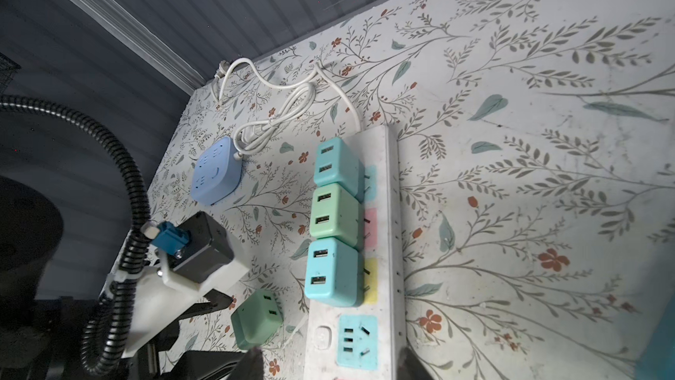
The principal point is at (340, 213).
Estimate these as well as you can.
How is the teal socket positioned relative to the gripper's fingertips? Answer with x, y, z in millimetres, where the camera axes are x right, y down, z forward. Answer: (22, 42, 102)
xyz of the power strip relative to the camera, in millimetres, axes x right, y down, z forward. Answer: (46, 27, 211)
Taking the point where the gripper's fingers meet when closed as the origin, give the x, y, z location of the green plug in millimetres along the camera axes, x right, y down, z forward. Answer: (-71, 54, 171)
